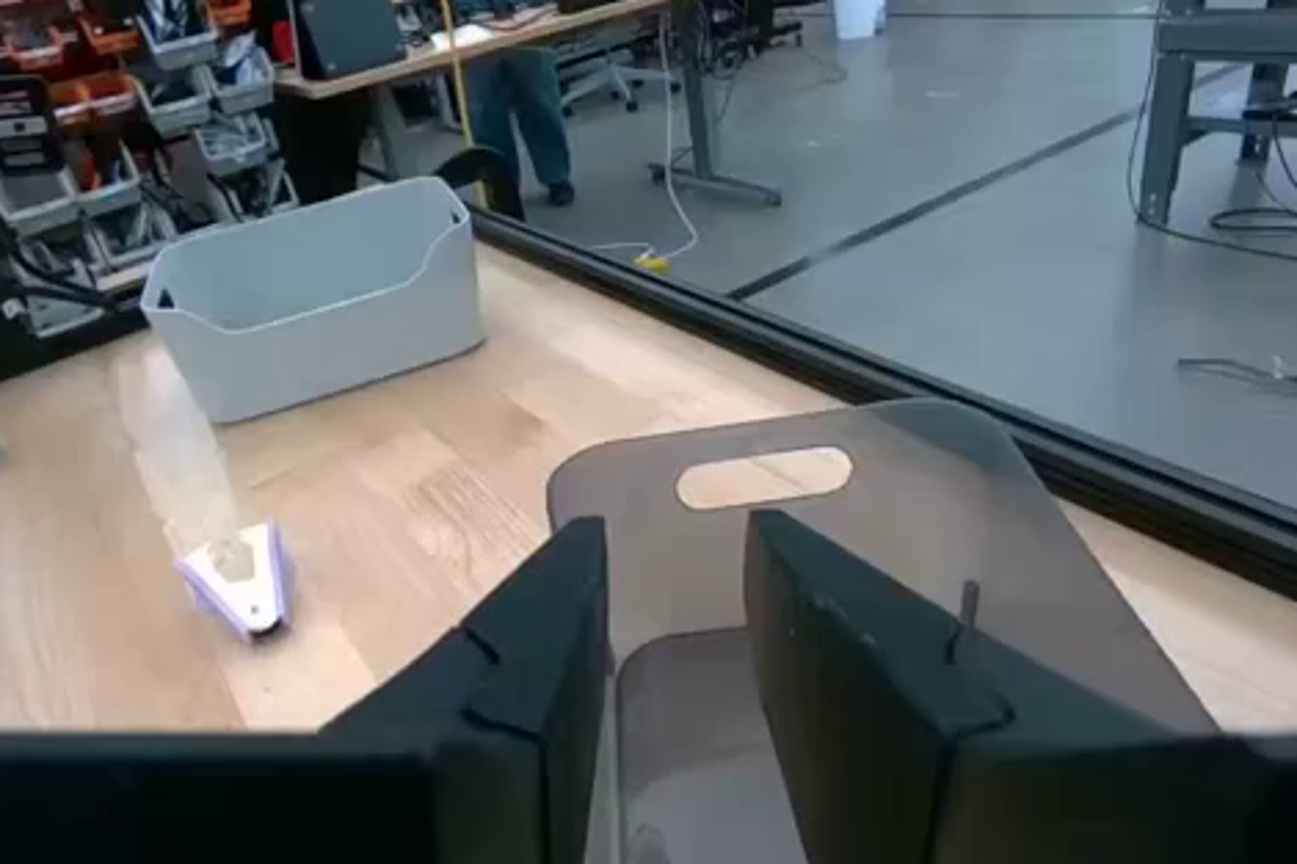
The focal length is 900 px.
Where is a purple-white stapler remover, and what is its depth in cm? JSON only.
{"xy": [244, 578], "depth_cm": 37.8}
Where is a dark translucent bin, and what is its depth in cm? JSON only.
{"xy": [887, 542], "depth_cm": 26.3}
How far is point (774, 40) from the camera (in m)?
5.066
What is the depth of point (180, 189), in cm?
222.7
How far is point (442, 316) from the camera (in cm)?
53.8
